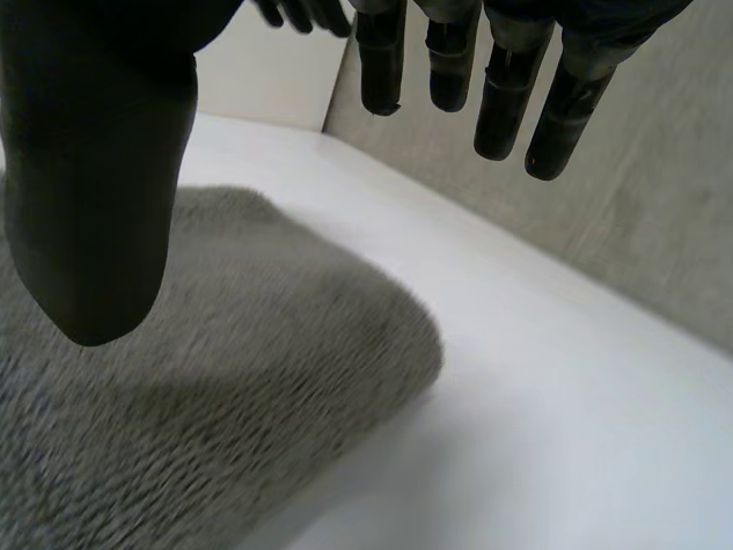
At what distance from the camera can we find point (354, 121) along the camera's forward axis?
0.911 meters

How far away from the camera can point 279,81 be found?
0.829 meters

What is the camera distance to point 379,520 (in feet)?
0.740

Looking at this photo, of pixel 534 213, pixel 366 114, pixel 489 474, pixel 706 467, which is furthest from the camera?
pixel 366 114

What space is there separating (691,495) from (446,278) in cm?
26.8

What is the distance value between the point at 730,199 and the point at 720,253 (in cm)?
6.1

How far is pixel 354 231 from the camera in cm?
52.6

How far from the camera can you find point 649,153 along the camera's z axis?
56.8 centimetres

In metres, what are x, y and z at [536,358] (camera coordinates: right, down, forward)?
(0.150, 0.074, 0.405)

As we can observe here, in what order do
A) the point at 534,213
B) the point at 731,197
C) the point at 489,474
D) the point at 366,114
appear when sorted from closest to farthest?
the point at 489,474 < the point at 731,197 < the point at 534,213 < the point at 366,114

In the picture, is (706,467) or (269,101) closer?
(706,467)

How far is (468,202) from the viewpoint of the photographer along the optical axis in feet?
2.458

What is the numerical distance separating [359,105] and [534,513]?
0.798 m

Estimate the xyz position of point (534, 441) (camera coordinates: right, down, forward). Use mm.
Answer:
(115, 114, 314)

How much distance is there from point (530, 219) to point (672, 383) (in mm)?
309

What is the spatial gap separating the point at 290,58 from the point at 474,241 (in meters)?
0.492

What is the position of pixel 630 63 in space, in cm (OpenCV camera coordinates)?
(33.2, -26.7, 57.0)

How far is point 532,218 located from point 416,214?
177mm

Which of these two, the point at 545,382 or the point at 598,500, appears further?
the point at 545,382

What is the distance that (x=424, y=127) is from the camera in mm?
796

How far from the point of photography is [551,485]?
0.935 feet

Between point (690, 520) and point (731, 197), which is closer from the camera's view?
point (690, 520)

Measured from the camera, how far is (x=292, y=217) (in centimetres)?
50.0
